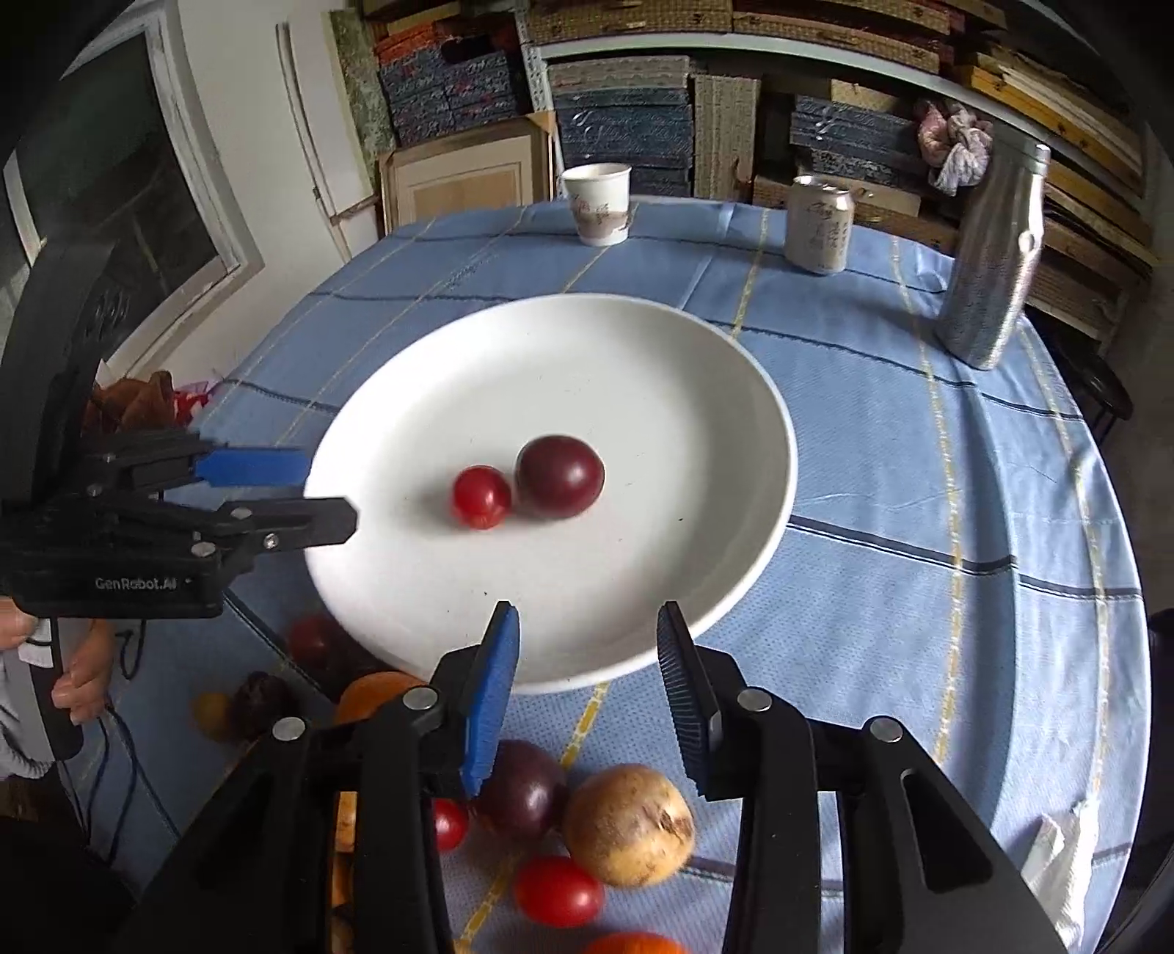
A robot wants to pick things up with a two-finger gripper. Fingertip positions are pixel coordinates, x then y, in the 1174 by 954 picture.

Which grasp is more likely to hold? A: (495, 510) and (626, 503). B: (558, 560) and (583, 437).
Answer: B

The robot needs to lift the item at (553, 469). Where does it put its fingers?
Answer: [[543, 564], [573, 434]]

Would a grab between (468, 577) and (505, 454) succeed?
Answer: Yes

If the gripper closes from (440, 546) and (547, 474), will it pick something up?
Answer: No

